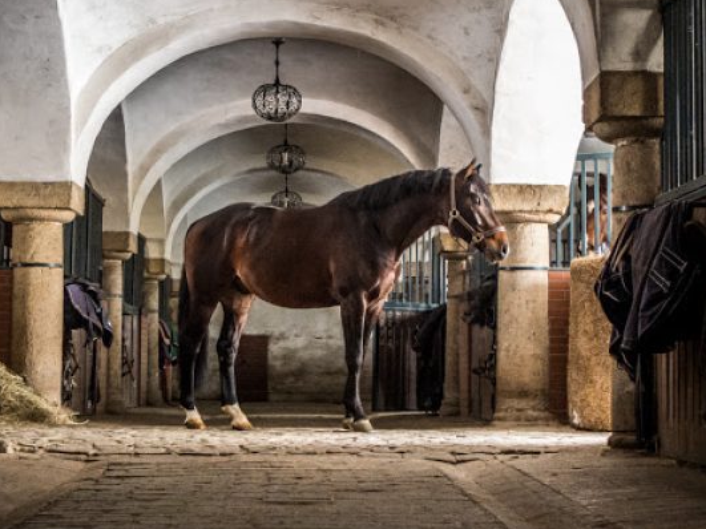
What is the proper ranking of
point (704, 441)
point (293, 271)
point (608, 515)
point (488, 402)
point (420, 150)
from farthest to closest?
point (420, 150), point (488, 402), point (293, 271), point (704, 441), point (608, 515)

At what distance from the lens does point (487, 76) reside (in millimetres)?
12719

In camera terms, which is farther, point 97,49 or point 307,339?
point 307,339

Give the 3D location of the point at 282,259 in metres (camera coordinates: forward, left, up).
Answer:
(10.88, 0.64, 0.04)

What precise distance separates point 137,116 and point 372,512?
12.0 m

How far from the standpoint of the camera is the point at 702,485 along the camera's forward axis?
5.69 meters

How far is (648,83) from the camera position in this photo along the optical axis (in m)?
7.75

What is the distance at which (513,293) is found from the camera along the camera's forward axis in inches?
470

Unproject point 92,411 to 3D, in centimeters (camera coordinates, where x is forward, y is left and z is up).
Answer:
(1519, 330, -186)

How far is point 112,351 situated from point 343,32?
676 centimetres

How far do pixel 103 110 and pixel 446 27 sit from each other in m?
3.78

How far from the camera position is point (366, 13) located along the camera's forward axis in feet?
43.4

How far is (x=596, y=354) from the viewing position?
407 inches

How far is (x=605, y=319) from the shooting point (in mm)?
9998

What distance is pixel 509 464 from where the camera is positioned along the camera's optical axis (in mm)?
7213

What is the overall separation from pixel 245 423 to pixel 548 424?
3.04m

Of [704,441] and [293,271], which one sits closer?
[704,441]

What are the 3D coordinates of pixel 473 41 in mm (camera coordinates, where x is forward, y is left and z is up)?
(12705, -1281, 2358)

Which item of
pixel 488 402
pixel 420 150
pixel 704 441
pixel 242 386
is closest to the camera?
pixel 704 441

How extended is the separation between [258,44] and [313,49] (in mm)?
728

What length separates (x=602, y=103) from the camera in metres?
7.68

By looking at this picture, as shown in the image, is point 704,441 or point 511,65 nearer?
point 704,441

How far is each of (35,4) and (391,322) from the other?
9.30 meters
